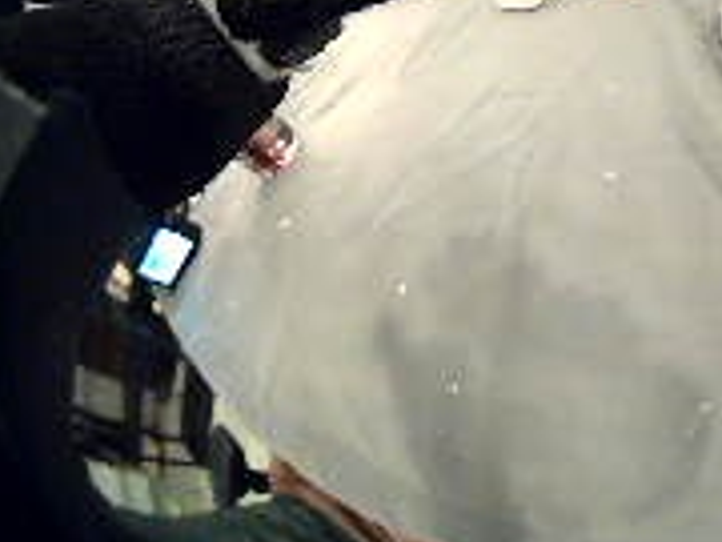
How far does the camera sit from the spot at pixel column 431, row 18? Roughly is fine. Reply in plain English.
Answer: It's about 43cm away.
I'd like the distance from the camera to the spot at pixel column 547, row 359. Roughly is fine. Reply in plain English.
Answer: The camera is 19cm from the spot at pixel column 547, row 359.
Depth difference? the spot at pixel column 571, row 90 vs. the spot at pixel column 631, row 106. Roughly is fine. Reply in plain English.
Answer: 4cm farther.
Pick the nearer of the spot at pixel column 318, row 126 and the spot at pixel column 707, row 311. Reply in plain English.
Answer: Going with the spot at pixel column 707, row 311.
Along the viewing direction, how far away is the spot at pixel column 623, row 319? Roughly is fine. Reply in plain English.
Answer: 16cm from the camera.
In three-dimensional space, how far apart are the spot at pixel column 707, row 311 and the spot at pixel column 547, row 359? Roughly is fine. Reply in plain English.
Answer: That's roughly 12cm.
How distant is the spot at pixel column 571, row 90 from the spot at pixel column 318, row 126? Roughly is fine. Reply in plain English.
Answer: Roughly 38cm in a straight line.
